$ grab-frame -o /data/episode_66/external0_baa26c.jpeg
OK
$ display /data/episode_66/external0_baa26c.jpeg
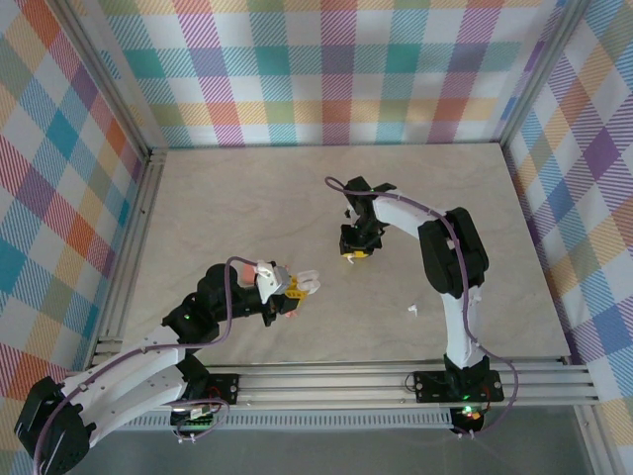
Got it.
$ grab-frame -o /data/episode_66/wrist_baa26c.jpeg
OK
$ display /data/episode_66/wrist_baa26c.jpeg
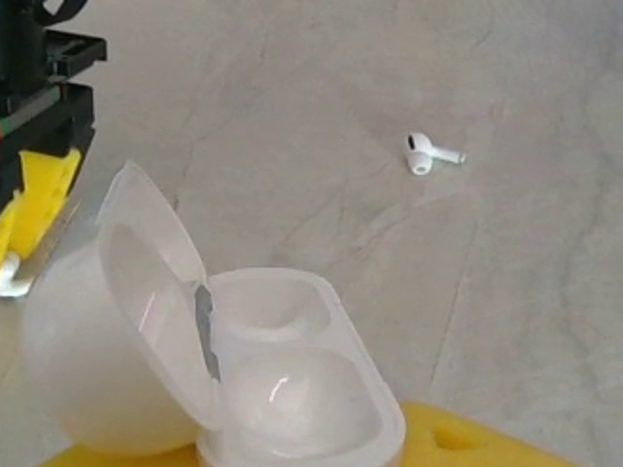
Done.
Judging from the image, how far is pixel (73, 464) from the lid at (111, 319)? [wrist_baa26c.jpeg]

0.020 m

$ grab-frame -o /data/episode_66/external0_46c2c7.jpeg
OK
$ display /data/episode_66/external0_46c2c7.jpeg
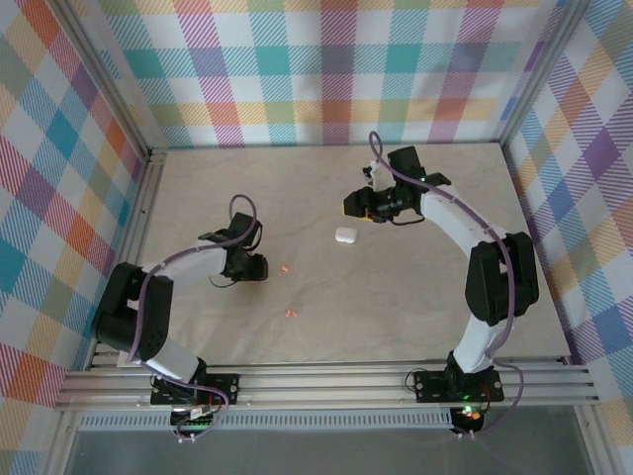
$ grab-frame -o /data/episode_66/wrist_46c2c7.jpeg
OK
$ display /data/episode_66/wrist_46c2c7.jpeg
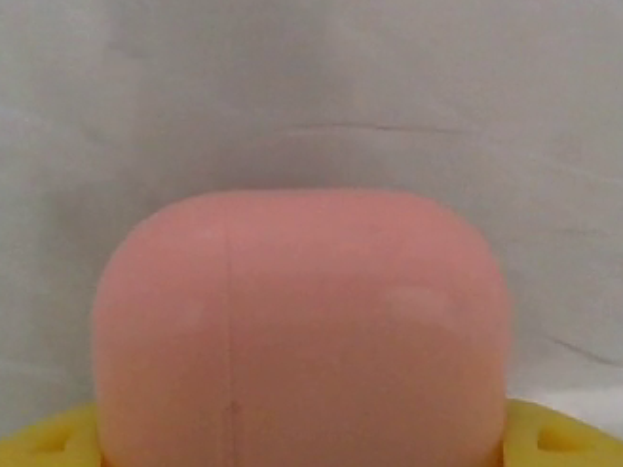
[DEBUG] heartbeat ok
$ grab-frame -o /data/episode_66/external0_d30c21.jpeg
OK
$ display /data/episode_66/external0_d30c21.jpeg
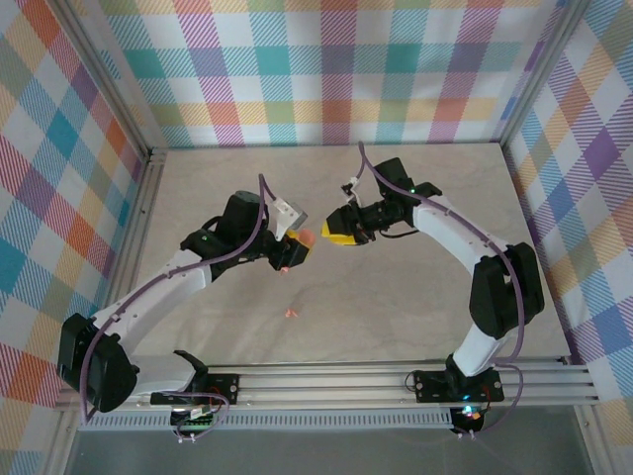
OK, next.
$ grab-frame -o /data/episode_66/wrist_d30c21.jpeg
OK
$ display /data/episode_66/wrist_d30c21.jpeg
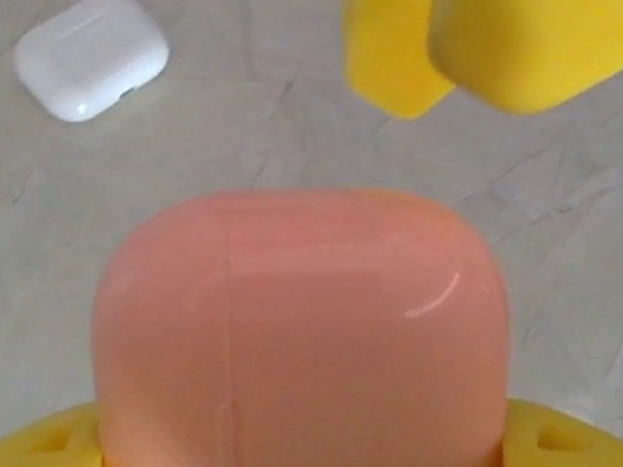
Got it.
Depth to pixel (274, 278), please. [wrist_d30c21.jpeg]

0.069 m

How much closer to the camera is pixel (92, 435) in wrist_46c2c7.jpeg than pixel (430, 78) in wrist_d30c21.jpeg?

0.050 m

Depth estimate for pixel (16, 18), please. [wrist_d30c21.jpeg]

0.316 m

